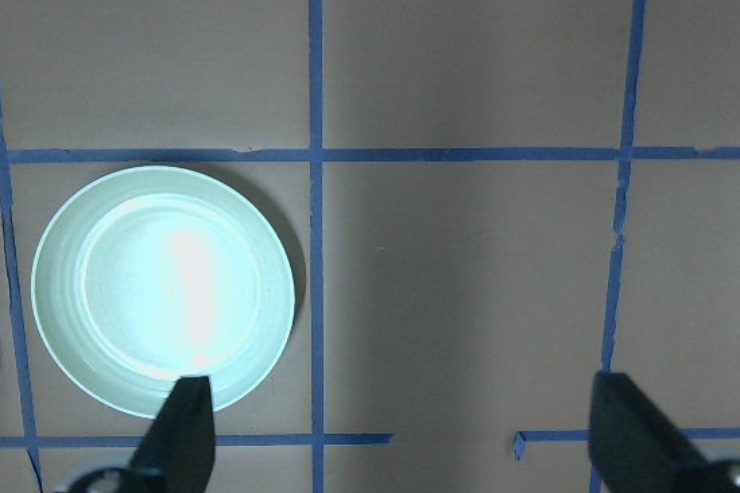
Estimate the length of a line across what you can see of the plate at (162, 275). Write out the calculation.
Actual size ≈ 19.9 cm
Opposite edges: (32, 305), (292, 274)
Apparent size = √((292 - 32)² + (305 - 274)²) = 262 px
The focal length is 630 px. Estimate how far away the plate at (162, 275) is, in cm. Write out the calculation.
Depth = focal length · actual size / apparent size = 630 · 19.9 / 262 = 47.9 cm
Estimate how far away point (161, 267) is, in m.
0.494
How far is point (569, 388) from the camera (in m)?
0.529
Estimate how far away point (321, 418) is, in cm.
52.8
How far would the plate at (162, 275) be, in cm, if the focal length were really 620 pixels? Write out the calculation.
Depth = focal length · actual size / apparent size = 620 · 19.9 / 262 = 47.1 cm
